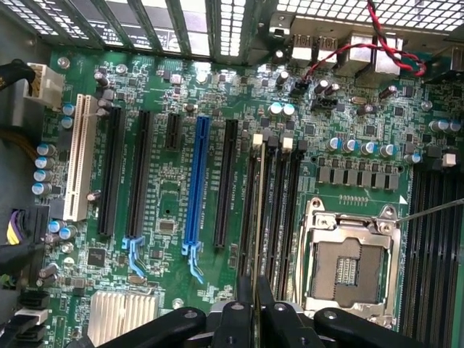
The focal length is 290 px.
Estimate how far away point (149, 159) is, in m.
0.206
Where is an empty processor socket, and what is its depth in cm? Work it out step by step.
Location: (348, 269)
Edge pixels: (304, 256), (398, 266)
Span in pixels = √((398 − 304)² + (266 − 256)²) = 95 px
Physical span ≈ 7.2 cm
Distance from the camera = focal length × physical span / span in pixels = 290 × 7.2 / 95 = 22.0 cm
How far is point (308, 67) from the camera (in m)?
0.212
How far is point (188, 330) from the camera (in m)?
0.093
